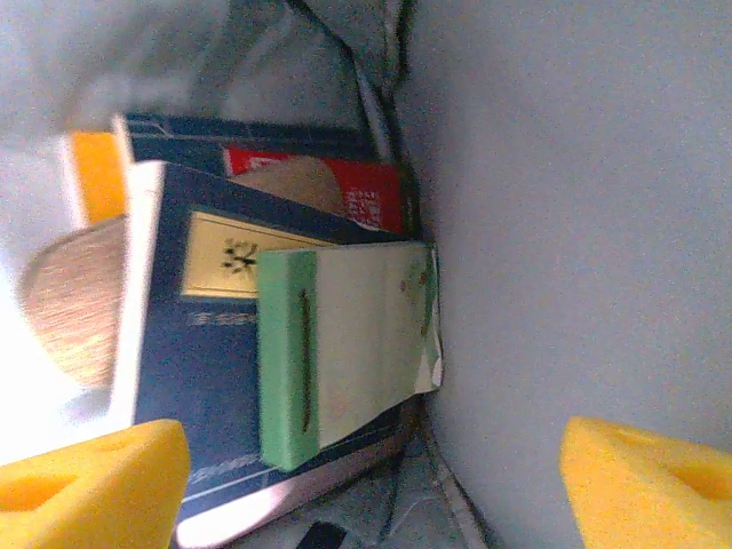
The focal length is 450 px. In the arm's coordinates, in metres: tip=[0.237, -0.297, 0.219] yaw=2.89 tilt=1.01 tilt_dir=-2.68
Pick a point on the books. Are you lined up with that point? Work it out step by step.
Books: pixel (173, 379)
Where the gripper would land if it went straight down: (162, 396)
Error right in the image ≈ 0.004 m
Error up in the image ≈ 0.005 m
Image right, in the arm's axes = (cos(yaw), sin(yaw)) = (cos(2.89), sin(2.89)) = (-0.969, 0.249)
Image up, in the arm's axes = (-sin(yaw), cos(yaw)) = (-0.249, -0.969)
Move = error right · image right + error up · image up = 0.004 · (-0.969, 0.249) + 0.005 · (-0.249, -0.969) = (-0.005, -0.004) m
New position = tip + move = (0.237, -0.297) + (-0.005, -0.004) = (0.232, -0.301) m
Length of the move = √((-0.005)² + (-0.004)²) = 0.006 m
Lined up (within 0.02 m)? 0.006 < 0.02, so yes
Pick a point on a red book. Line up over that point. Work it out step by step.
Red book: pixel (366, 189)
Where the gripper would land if it went straight down: (162, 396)
Error right in the image ≈ 0.130 m
Error up in the image ≈ 0.108 m
Image right, in the arm's axes = (cos(yaw), sin(yaw)) = (cos(2.89), sin(2.89)) = (-0.969, 0.249)
Image up, in the arm's axes = (-sin(yaw), cos(yaw)) = (-0.249, -0.969)
Move = error right · image right + error up · image up = 0.130 · (-0.969, 0.249) + 0.108 · (-0.249, -0.969) = (-0.153, -0.072) m
New position = tip + move = (0.237, -0.297) + (-0.153, -0.072) = (0.084, -0.369) m
Length of the move = √((-0.153)² + (-0.072)²) = 0.169 m
Lined up before the move (within 0.02 m)? 0.169 ≥ 0.02, so no
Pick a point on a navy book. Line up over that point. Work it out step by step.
Navy book: pixel (196, 332)
Where the gripper would land if it went straight down: (162, 396)
Error right in the image ≈ 0.011 m
Error up in the image ≈ 0.021 m
Image right, in the arm's axes = (cos(yaw), sin(yaw)) = (cos(2.89), sin(2.89)) = (-0.969, 0.249)
Image up, in the arm's axes = (-sin(yaw), cos(yaw)) = (-0.249, -0.969)
Move = error right · image right + error up · image up = 0.011 · (-0.969, 0.249) + 0.021 · (-0.249, -0.969) = (-0.016, -0.018) m
New position = tip + move = (0.237, -0.297) + (-0.016, -0.018) = (0.221, -0.315) m
Length of the move = √((-0.016)² + (-0.018)²) = 0.024 m
Lined up before the move (within 0.02 m)? 0.024 ≥ 0.02, so no
